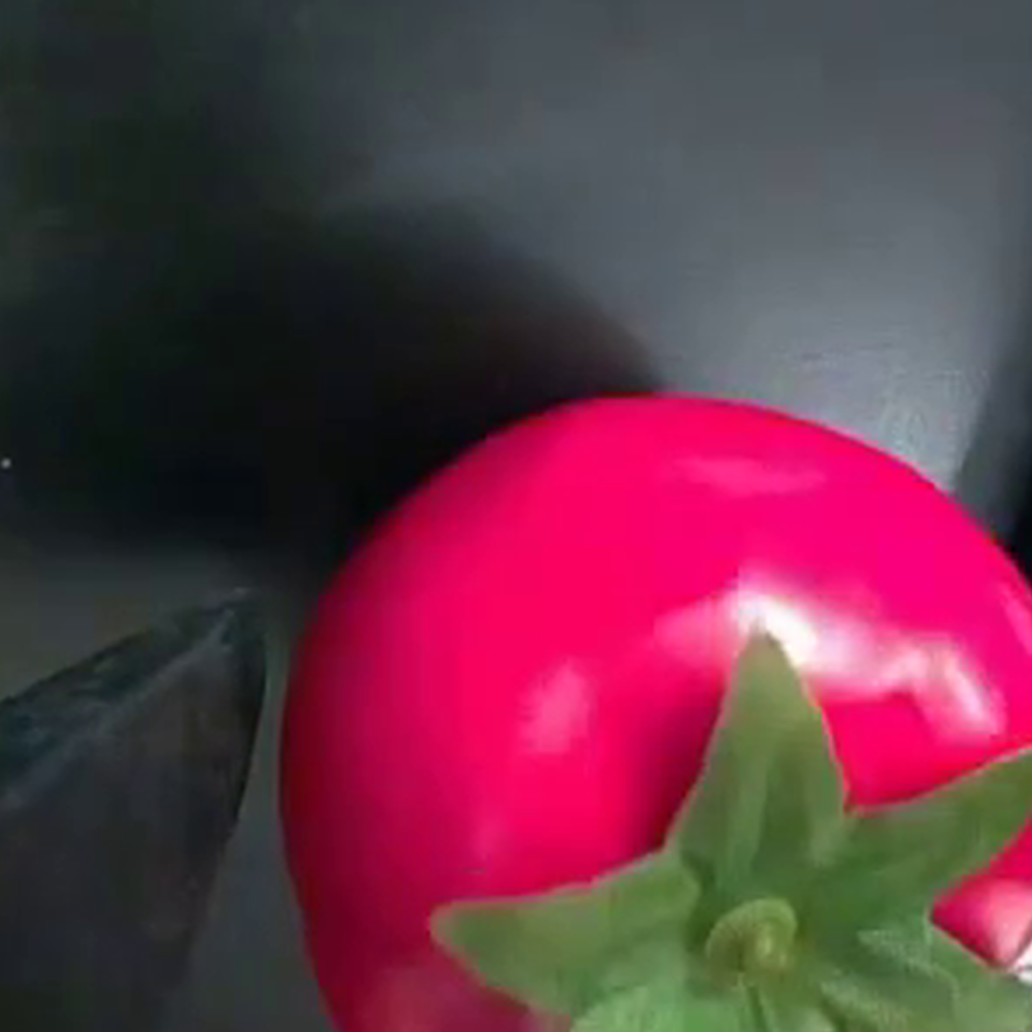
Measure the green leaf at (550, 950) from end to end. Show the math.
True size ≈ 1.5 cm
Edge pixels: (471, 970), (691, 916)
Apparent size = √((691 − 471)² + (970 − 916)²) = 227 px
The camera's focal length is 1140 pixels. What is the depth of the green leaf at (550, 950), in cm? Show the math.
Depth = focal length × true size / apparent size = 1140 × 1.5 / 227 = 7.5 cm
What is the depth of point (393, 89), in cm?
11.6
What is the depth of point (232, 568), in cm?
12.6
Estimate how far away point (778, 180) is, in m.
0.131
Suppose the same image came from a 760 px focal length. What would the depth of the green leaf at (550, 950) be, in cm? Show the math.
Depth = focal length × true size / apparent size = 760 × 1.5 / 227 = 5.0 cm
